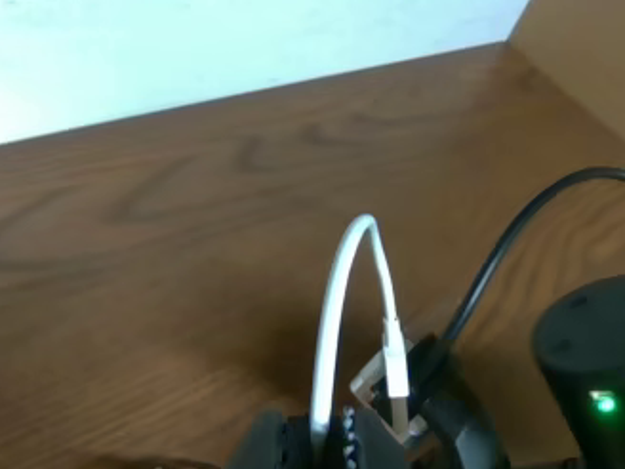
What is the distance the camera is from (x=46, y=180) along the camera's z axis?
50.0 cm

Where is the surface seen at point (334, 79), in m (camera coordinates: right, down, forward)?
(0.026, -0.183, 0.728)

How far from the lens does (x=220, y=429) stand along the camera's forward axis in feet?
1.35

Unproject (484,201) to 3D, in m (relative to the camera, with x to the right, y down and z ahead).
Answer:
(0.186, -0.036, 0.667)

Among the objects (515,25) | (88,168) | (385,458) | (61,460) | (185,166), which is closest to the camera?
(385,458)

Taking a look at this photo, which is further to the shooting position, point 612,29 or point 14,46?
point 612,29

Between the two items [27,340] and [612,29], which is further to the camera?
[612,29]

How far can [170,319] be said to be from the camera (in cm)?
45.4

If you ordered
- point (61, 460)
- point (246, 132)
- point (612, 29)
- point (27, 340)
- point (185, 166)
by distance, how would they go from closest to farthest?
point (61, 460) → point (27, 340) → point (185, 166) → point (246, 132) → point (612, 29)

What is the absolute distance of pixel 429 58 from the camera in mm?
838

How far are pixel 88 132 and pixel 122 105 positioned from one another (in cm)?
3.9

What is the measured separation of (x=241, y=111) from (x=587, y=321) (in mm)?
472

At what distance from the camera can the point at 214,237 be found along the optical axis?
0.52 metres

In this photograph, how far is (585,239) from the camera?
680 mm

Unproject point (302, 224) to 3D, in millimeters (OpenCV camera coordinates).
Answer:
(-9, -10, 560)

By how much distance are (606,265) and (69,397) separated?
546 millimetres

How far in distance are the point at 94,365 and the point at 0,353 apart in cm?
5.8

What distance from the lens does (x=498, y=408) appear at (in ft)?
1.62

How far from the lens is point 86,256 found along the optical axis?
46.6cm

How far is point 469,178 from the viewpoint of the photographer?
0.69 meters

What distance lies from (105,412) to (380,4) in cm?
51.8

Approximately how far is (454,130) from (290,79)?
0.21 meters

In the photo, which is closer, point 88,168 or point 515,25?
point 88,168
